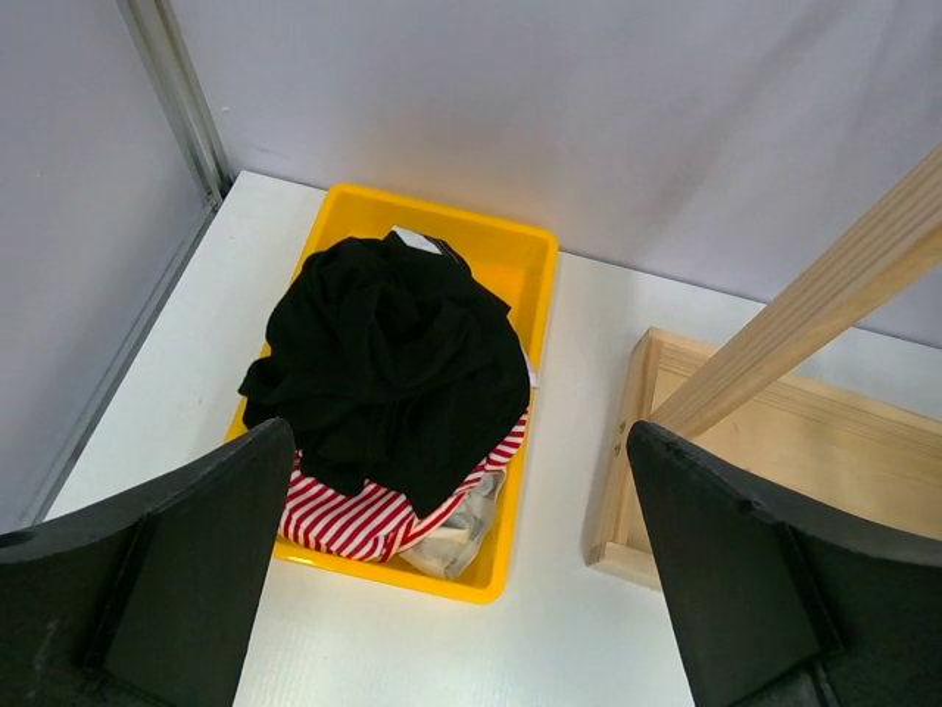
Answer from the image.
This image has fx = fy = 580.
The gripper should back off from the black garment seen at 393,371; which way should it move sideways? right
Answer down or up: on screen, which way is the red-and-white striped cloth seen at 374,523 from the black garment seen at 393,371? down
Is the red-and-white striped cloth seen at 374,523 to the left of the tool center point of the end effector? Yes.
